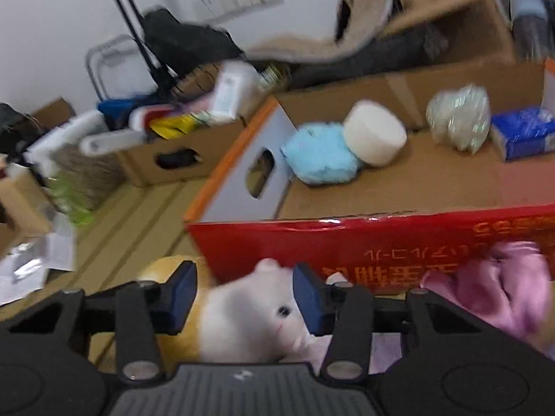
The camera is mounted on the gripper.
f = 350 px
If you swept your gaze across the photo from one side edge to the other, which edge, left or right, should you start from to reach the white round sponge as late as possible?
left
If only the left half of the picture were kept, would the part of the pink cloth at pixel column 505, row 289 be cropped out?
yes
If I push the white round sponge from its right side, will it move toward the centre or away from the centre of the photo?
toward the centre
